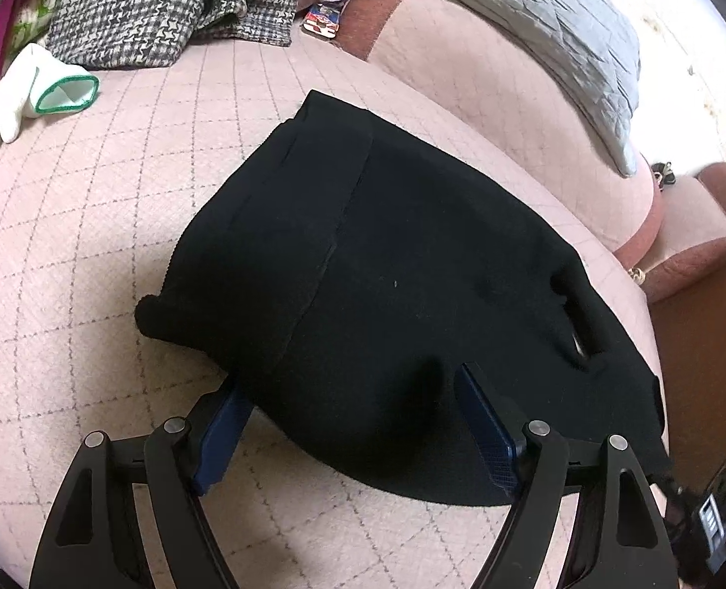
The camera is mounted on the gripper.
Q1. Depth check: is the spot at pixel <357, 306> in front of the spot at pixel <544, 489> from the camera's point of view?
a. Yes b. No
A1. b.

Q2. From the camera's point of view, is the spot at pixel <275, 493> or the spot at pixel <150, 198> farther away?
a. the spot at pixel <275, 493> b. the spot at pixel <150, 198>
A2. b.

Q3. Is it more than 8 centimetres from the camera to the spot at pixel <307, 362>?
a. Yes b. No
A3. a.

